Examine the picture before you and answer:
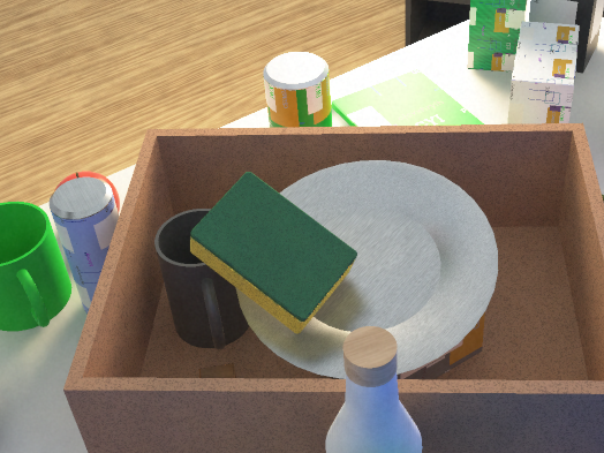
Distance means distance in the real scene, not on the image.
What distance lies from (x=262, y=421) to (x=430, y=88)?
1.783 ft

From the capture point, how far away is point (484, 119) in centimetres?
104.1

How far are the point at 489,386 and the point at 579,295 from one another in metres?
0.214

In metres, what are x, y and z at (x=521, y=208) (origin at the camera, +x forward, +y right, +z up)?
(0.888, 0.211, 0.018)

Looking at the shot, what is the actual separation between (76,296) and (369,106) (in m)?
0.395

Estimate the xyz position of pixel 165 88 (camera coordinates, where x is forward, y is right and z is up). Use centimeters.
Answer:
(247.2, -36.3, 36.8)

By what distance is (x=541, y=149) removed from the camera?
83.9 centimetres

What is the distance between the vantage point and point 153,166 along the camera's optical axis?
850mm

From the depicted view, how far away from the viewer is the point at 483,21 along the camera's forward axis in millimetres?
1068

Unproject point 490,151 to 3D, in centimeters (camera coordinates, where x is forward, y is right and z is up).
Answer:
(84.4, 17.3, 6.9)

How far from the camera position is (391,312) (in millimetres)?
727

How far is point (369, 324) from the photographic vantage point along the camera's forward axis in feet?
2.374

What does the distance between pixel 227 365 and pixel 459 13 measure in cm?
167.8

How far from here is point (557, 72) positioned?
38.02 inches

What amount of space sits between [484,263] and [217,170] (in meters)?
0.284

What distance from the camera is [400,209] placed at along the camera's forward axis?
0.784m

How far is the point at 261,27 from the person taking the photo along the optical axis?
8.756 feet

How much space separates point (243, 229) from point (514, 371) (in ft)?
0.857
